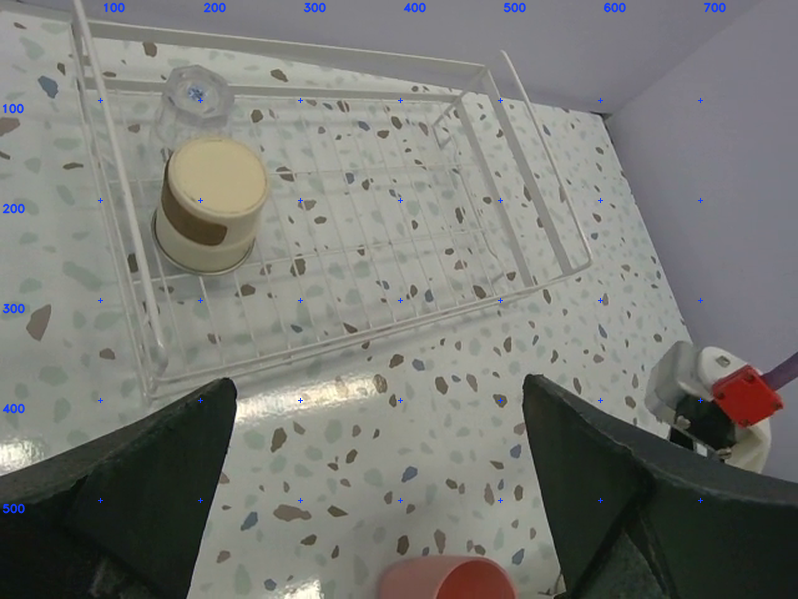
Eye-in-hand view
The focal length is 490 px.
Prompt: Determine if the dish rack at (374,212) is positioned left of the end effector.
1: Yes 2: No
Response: 1: Yes

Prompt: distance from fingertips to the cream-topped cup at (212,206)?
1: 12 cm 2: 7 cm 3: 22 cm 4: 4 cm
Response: 3: 22 cm

